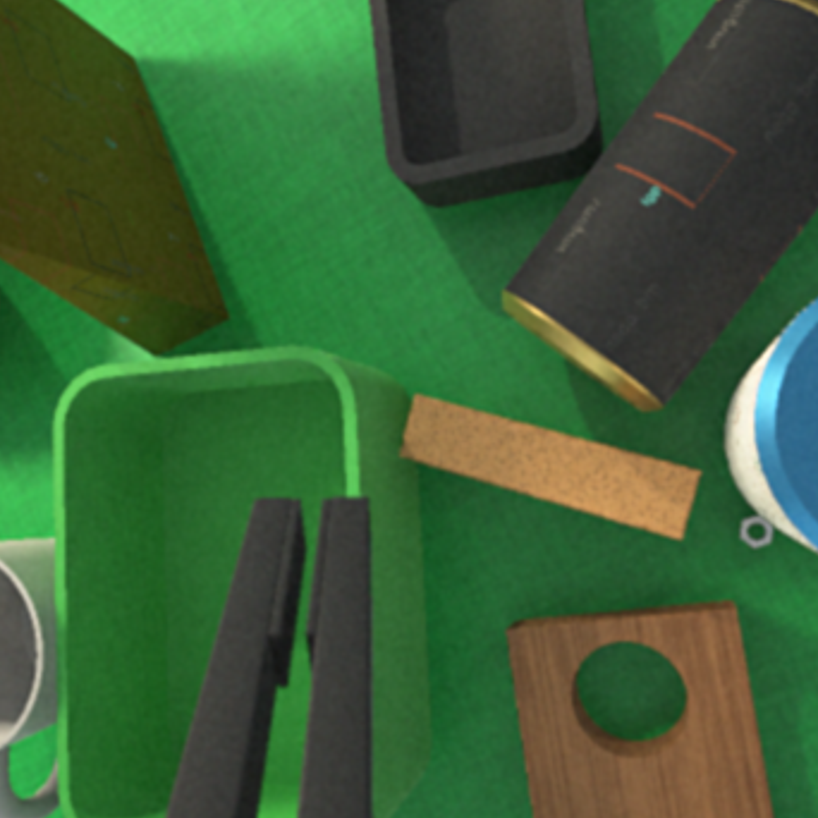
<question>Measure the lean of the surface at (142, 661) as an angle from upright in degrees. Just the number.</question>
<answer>0</answer>
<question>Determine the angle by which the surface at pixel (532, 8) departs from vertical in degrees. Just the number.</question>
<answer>90</answer>
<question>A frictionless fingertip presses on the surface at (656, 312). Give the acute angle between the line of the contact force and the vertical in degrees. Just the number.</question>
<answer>29</answer>
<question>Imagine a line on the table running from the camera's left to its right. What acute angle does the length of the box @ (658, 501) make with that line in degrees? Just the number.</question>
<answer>16</answer>
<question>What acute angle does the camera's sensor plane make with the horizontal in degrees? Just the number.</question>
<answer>18</answer>
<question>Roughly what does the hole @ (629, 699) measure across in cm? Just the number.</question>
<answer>4</answer>
